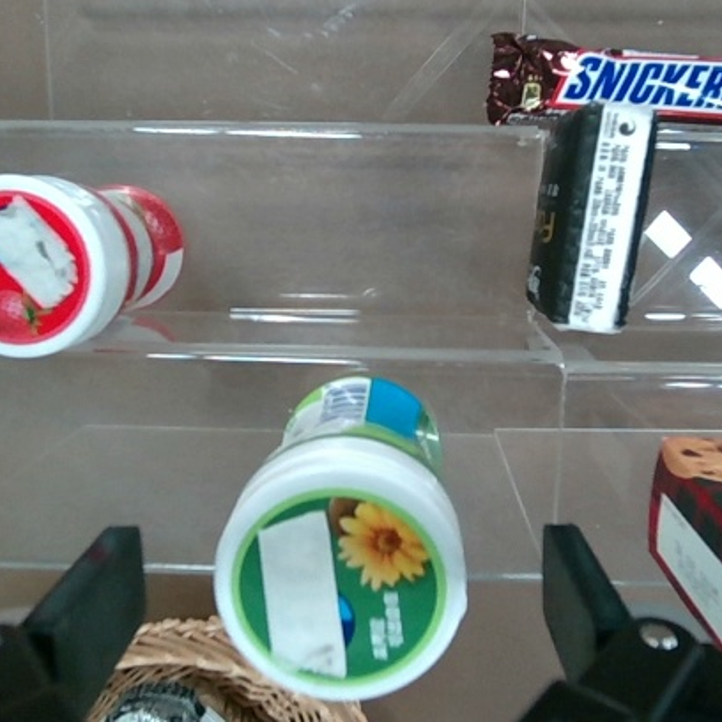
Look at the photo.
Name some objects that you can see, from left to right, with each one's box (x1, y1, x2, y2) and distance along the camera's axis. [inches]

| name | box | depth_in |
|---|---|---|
| wicker basket | [88, 616, 366, 722] | 14.0 |
| green white gum container | [214, 377, 467, 701] | 5.6 |

